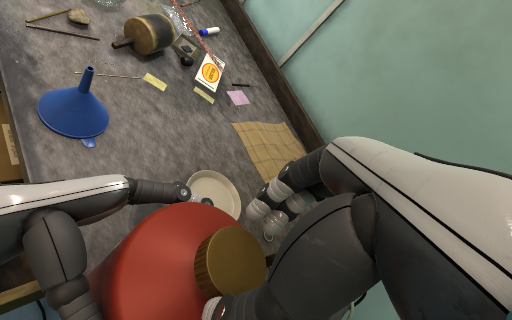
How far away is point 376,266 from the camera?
77 millimetres

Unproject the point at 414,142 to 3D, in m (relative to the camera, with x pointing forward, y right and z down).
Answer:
(0.573, 0.339, -0.037)

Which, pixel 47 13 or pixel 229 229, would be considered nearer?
pixel 229 229

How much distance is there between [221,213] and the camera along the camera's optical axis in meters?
0.235

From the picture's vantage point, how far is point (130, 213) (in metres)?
0.340

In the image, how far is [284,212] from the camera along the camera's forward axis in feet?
0.637

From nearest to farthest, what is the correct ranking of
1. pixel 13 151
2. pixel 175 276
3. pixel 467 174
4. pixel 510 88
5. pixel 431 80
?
1. pixel 467 174
2. pixel 175 276
3. pixel 13 151
4. pixel 510 88
5. pixel 431 80

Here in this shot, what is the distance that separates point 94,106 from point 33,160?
92 mm

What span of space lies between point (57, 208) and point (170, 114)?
0.315 m

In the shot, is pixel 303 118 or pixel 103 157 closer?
pixel 103 157

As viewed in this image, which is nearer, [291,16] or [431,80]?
[431,80]

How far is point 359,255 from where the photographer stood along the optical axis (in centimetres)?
7.7

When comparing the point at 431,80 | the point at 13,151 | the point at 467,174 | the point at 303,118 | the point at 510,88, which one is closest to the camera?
the point at 467,174

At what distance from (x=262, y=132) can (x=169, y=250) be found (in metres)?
0.460

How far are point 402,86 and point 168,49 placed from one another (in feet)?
1.647

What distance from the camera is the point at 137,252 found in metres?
0.175

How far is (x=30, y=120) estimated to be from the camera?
321mm

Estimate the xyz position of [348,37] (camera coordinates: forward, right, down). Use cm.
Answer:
(63.6, 22.0, -29.1)

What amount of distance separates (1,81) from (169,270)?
1.139 feet

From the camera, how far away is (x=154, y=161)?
400mm

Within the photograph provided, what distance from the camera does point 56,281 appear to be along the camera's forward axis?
15.7cm

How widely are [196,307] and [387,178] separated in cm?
14.6

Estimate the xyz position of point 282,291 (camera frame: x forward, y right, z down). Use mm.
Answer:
(89, 9, 44)
